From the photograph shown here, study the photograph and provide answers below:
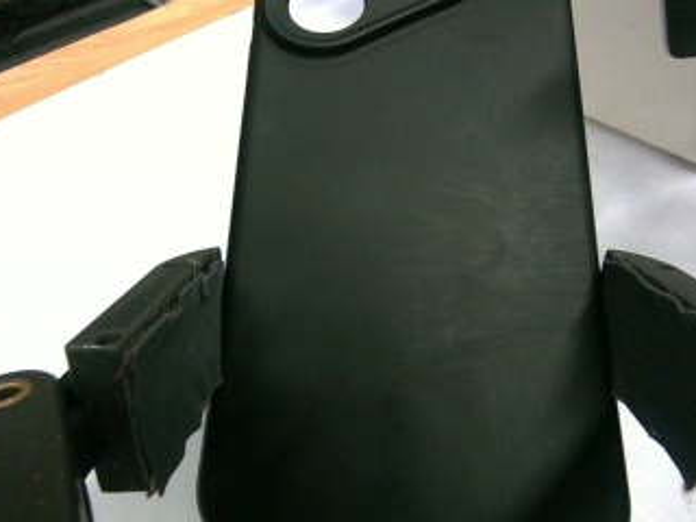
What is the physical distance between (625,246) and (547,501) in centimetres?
20.7

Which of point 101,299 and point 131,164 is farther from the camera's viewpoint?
point 131,164

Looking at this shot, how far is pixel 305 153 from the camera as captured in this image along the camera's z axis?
10.4cm

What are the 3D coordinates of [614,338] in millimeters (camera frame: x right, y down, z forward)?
(51, 15, 87)

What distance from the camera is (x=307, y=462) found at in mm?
88

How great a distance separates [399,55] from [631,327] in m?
0.076

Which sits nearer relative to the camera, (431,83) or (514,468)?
(514,468)

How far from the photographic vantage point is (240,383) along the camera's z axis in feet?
0.307

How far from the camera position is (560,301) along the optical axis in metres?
0.092

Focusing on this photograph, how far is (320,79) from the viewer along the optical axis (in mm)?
110

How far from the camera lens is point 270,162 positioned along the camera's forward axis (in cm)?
10.5

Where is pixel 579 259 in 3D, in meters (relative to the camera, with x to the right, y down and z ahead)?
(0.047, 0.000, 0.094)

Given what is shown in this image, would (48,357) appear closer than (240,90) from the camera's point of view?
Yes

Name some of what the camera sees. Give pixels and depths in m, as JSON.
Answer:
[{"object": "case", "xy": [409, 218], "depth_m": 0.098}]

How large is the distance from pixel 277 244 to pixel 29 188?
0.247 m

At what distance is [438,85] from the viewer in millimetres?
105

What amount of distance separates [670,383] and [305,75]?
9.6 centimetres

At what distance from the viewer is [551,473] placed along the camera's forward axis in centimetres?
8.4
